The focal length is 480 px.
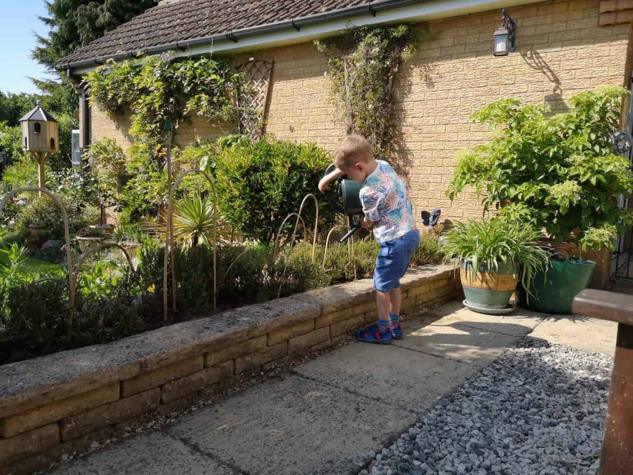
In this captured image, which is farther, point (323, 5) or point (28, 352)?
point (323, 5)

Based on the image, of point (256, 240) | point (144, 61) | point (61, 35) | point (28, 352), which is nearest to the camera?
point (28, 352)

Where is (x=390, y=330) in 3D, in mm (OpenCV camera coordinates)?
(540, 678, 3518)

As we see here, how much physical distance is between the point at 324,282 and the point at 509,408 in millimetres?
1723

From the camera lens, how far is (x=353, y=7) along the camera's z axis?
6070mm

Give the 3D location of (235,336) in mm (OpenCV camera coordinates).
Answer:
(-444, 543, 2645)

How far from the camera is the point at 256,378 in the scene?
285 cm

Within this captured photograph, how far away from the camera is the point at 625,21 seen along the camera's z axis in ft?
15.3

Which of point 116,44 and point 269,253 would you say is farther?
point 116,44

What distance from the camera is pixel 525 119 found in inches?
189

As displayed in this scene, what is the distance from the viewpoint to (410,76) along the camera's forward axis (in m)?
6.20

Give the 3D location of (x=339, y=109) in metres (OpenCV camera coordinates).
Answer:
(0.33, -1.79, 6.75)

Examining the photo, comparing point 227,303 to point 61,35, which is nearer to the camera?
point 227,303

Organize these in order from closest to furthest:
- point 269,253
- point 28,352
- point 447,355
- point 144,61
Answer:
point 28,352 → point 447,355 → point 269,253 → point 144,61

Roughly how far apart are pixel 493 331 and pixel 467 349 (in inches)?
22.9

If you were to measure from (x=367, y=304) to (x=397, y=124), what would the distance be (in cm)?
332

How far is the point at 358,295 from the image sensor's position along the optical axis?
3611mm

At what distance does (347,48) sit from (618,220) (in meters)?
4.03

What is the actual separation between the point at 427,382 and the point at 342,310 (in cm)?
86

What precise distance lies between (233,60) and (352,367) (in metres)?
6.45

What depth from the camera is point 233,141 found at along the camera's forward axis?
7.60 m

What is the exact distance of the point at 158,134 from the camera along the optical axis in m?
8.88

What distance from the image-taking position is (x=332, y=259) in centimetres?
424
